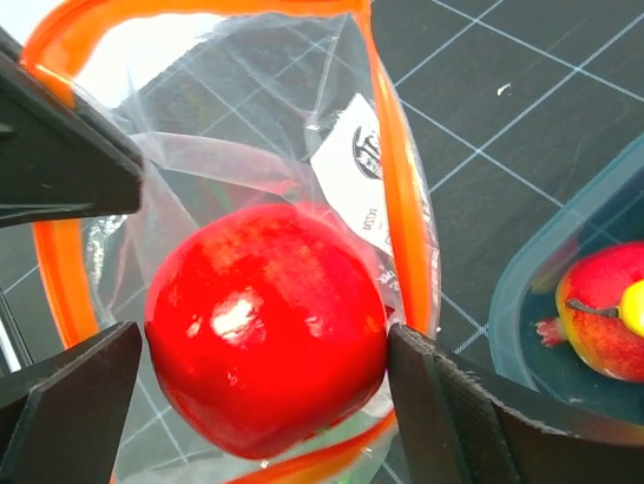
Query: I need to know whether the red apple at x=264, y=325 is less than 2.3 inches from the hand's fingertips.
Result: Yes
